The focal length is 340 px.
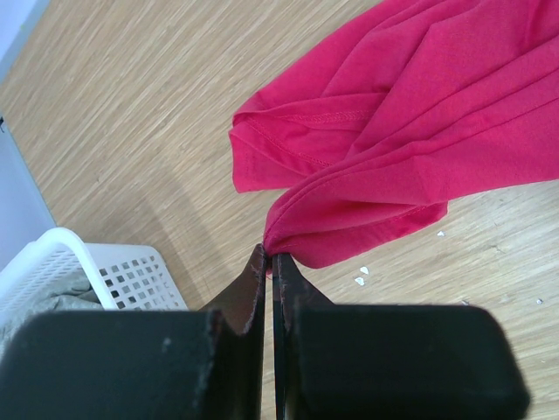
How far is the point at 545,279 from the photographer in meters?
0.230

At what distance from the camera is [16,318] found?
0.371 m

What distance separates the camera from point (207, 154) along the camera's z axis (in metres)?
0.332

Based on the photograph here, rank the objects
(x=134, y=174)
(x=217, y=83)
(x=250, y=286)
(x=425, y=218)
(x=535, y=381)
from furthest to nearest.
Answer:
(x=134, y=174) → (x=217, y=83) → (x=535, y=381) → (x=425, y=218) → (x=250, y=286)

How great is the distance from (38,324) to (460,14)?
25.0 centimetres

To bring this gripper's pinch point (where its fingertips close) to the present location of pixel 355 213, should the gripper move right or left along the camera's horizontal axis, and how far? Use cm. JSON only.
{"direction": "right", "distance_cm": 4.2}

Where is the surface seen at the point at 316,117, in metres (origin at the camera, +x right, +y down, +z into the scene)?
(0.028, -0.074, 0.269)

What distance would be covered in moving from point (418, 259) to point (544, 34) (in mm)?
162

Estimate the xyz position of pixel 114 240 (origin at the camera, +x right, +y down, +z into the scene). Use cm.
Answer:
(-19.7, 3.4, 40.6)

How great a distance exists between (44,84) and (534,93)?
50.2 cm

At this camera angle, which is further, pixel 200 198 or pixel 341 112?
pixel 200 198

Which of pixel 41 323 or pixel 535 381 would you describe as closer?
pixel 41 323

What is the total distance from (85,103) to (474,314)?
45.6cm

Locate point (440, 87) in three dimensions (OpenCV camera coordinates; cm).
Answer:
(9.9, -7.7, 21.1)

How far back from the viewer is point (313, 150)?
0.919ft

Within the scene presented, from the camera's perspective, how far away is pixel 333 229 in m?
0.175

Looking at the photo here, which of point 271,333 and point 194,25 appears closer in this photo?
point 271,333

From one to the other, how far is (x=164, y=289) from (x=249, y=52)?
9.42 inches

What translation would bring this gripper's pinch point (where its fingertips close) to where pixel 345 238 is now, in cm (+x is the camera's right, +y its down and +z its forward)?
(3.8, -0.4, 3.5)

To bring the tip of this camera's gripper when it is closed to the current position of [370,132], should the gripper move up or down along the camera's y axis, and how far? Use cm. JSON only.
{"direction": "up", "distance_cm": 7.2}

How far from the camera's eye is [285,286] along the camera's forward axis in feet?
0.322

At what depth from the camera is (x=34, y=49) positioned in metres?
0.418

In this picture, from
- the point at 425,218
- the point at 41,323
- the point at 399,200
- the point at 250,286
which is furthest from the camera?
the point at 425,218

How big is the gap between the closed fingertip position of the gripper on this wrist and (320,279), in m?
0.162

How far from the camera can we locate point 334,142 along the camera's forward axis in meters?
0.271

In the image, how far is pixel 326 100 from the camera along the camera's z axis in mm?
259

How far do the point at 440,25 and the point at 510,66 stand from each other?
4.8 cm
